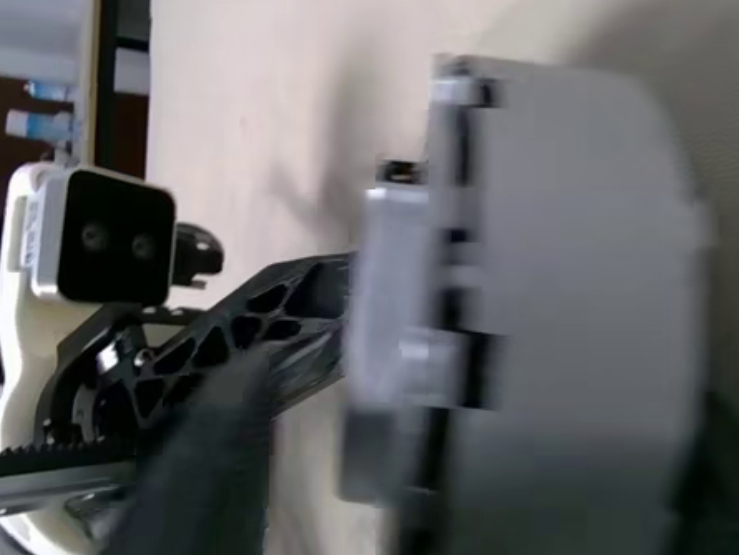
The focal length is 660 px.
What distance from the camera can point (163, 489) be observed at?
72mm

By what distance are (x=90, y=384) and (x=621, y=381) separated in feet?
0.473

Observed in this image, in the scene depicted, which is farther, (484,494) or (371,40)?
(371,40)

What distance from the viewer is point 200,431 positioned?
7.9 cm

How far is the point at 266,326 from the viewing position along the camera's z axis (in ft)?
0.472

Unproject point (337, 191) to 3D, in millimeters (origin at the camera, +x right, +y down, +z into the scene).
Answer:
(-11, -31, 235)

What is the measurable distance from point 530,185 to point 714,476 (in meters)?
0.037

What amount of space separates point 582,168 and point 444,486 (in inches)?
1.56

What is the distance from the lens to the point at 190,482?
72 millimetres

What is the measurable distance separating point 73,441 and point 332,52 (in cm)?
15.7

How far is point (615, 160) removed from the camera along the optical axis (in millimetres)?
77

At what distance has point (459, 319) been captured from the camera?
0.072 metres

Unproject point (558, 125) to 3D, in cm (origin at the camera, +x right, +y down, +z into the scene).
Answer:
(2.3, -1.9, 8.0)

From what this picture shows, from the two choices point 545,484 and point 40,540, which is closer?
point 545,484

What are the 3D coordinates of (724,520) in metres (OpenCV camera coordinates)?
(0.036, 0.025, 0.066)

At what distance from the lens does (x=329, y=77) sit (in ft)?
0.788

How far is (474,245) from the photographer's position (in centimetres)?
7.3

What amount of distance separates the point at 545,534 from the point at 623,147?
4.6cm

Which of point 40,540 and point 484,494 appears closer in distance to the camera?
point 484,494

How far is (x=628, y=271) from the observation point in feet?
0.234
